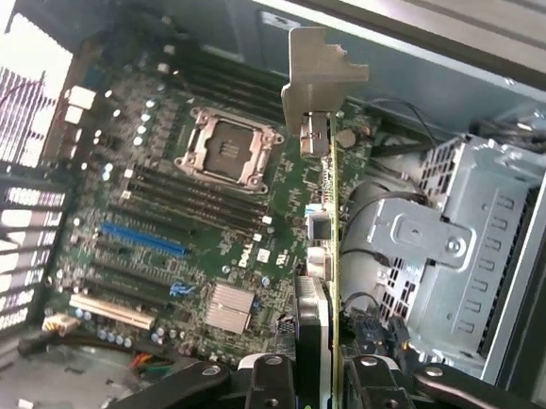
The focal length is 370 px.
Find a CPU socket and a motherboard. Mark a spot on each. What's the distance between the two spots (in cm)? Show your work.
CPU socket: pixel (229, 147), depth ≈ 39.1 cm
Motherboard: pixel (183, 245), depth ≈ 39.1 cm
Difference across the image ≈ 11.4 cm
Depth difference = 39.1 − 39.1 = 0.0 cm
Distance = √(difference across the image² + depth difference²) = √(11.4² + 0.0²) = 11.4 cm
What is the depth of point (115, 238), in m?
0.390
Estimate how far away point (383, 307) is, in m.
0.395
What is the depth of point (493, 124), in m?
0.323
